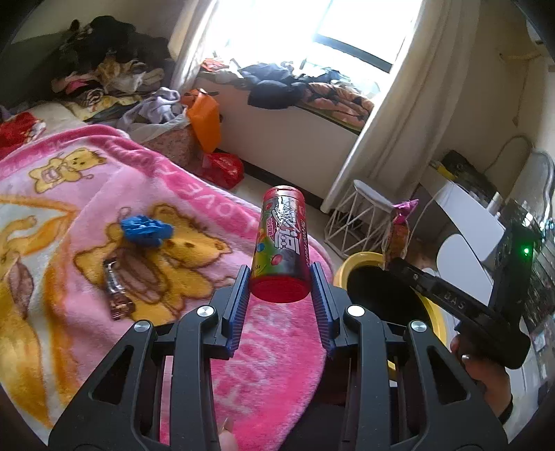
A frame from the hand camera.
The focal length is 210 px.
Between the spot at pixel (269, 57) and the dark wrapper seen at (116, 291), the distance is 224.5 cm.
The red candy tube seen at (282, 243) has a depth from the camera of 11.9 cm.
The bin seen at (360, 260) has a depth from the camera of 38.0 cm.
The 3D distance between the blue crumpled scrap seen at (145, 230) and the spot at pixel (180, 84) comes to 168.0 cm.
